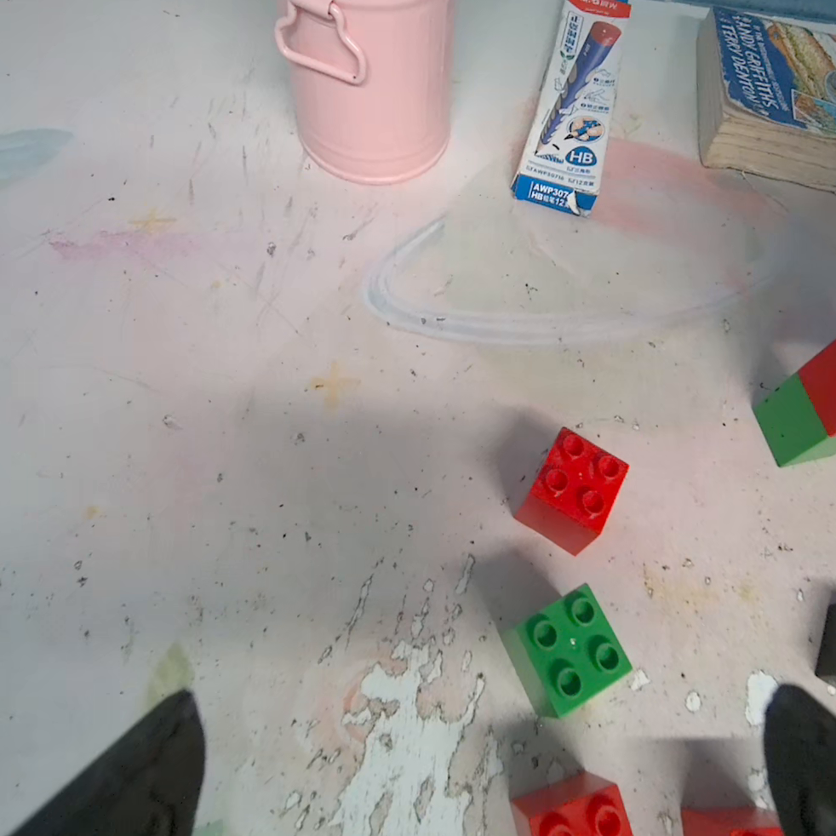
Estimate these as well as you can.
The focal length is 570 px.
Question: Treating the picture as a map oriented with north at the top, which is further south: the red square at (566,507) or the green brick at (566,652)?
Answer: the green brick

Question: Is the green brick at (566,652) closer to the image's left edge than to its right edge?
Answer: no

Question: Cutting the print down the middle and keeping only the right piece, would you still have most of the red square?
Answer: yes

Question: In top-left-origin pixel coordinates, would checking whether the y of the red square is below the y of the green brick at (566,652) numerically return true?
Answer: yes

